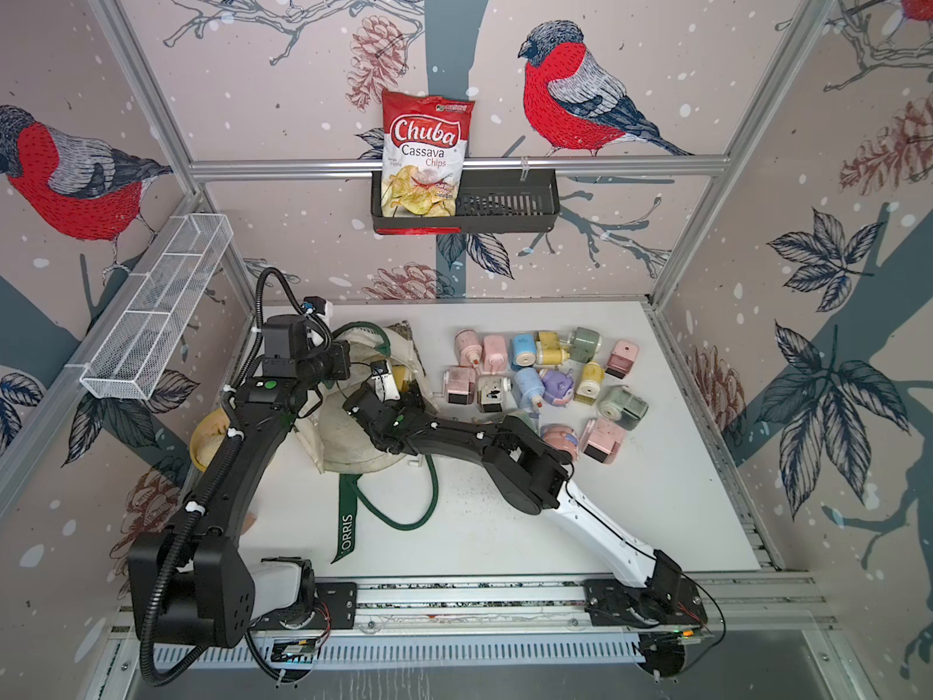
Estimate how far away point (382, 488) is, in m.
0.88
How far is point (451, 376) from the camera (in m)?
1.01
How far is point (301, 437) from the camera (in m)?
0.91
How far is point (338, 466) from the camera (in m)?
0.88
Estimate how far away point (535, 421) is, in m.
0.96
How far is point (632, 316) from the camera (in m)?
1.21
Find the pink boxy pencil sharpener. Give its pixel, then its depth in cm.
(604, 440), 89.8 cm
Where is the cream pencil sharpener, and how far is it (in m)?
(494, 391), 0.977 m
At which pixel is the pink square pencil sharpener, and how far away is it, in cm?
(621, 357), 103.2 cm
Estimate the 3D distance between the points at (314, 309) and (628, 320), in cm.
89.2
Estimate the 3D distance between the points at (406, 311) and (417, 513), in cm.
60.3
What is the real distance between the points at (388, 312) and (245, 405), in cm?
74.4
